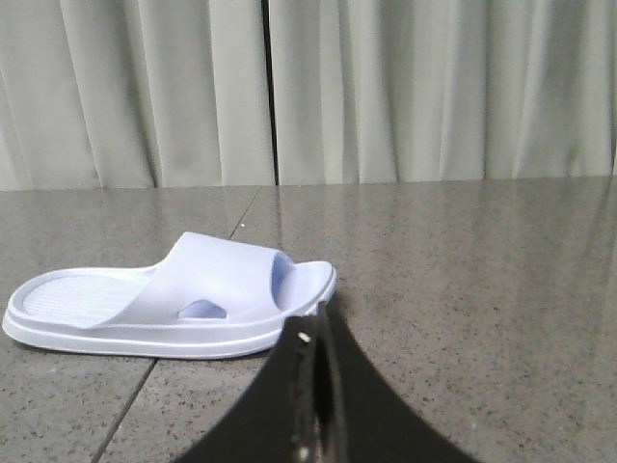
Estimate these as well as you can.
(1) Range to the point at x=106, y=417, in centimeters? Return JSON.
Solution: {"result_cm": 26.1}
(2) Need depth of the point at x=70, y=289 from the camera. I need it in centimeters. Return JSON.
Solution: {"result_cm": 36.3}
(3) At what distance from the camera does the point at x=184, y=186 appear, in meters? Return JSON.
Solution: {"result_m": 0.788}
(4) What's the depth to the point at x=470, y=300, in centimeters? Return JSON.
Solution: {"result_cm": 37.2}
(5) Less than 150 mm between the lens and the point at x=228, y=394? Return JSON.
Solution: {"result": false}
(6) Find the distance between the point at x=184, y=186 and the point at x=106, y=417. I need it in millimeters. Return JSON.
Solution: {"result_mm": 559}
